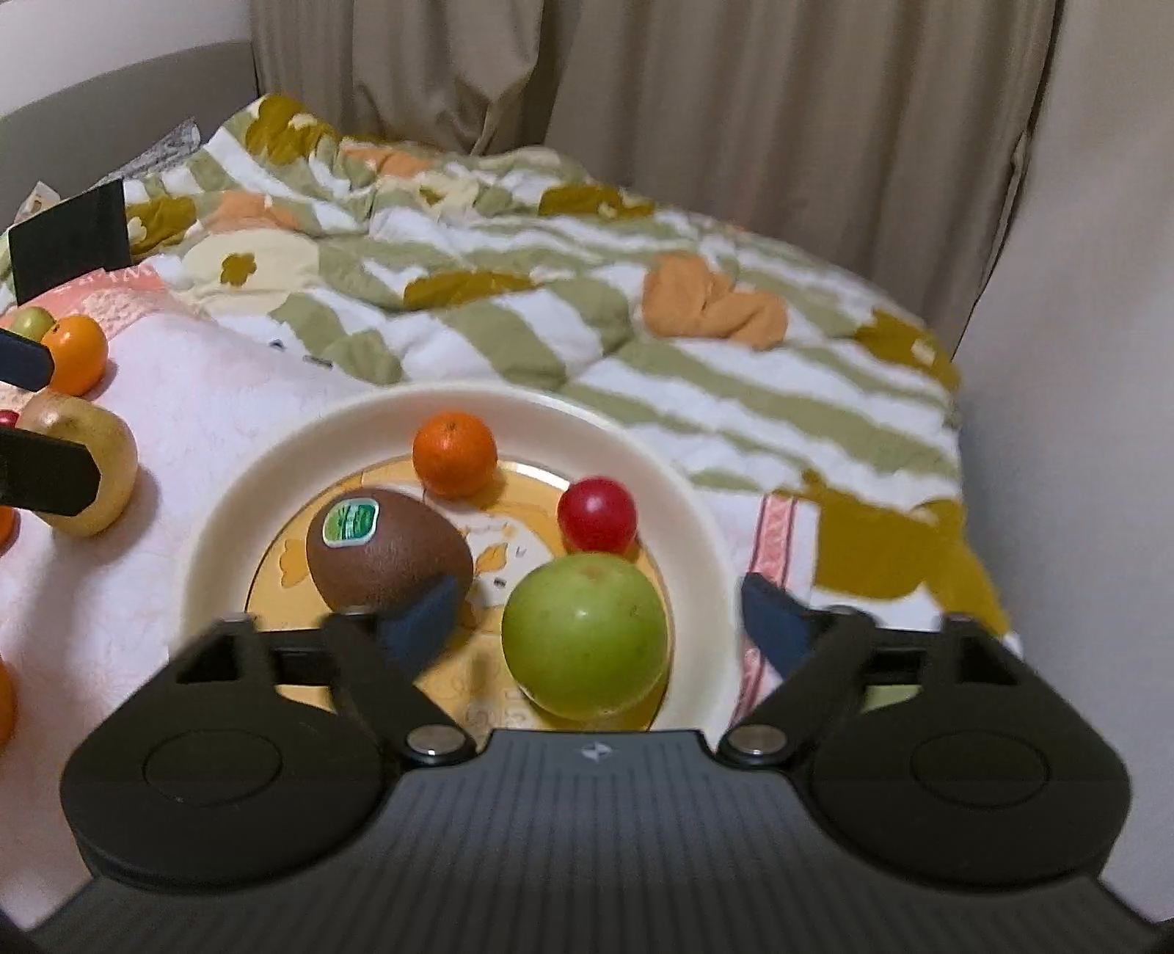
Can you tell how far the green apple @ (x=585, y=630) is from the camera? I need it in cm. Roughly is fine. The green apple @ (x=585, y=630) lies at roughly 15 centimeters from the camera.
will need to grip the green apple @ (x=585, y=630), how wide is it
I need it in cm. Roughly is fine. The true width of the green apple @ (x=585, y=630) is 5 centimeters.
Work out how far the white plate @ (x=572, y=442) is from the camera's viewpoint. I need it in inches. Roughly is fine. The distance from the camera to the white plate @ (x=572, y=442) is 9 inches.
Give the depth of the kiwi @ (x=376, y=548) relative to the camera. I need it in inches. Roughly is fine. The kiwi @ (x=376, y=548) has a depth from the camera of 6 inches.
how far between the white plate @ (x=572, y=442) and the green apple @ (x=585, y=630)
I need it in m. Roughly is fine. The green apple @ (x=585, y=630) lies at a distance from the white plate @ (x=572, y=442) of about 0.10 meters.
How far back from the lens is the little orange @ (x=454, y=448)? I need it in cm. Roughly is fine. The distance between the lens and the little orange @ (x=454, y=448) is 22 centimeters.
